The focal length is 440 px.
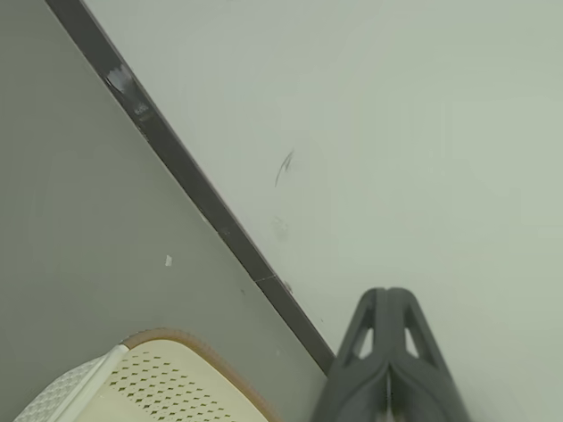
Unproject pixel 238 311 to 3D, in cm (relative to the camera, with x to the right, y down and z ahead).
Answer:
(-6.4, 15.7, 70.1)

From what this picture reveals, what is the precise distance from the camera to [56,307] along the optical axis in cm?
51.1

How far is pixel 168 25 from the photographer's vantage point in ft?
1.914

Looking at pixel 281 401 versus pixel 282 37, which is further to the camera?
pixel 281 401

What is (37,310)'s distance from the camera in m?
0.496

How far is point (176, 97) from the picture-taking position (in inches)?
24.90

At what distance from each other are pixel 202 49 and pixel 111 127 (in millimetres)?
164

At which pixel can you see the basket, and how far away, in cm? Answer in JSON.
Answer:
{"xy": [181, 412], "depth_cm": 51.0}

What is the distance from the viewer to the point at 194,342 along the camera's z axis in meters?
0.440

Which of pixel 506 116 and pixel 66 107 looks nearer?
pixel 506 116

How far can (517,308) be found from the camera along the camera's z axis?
0.577 meters

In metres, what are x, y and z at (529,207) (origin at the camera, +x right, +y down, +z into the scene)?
(0.312, -0.007, 0.499)

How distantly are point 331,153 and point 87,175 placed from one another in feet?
0.972

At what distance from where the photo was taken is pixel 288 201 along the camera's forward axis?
2.116 feet

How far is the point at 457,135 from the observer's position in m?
0.495

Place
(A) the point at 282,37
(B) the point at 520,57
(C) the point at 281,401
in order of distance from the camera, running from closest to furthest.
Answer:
1. (B) the point at 520,57
2. (A) the point at 282,37
3. (C) the point at 281,401

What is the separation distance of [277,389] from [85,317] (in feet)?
1.038

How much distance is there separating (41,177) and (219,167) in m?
0.211
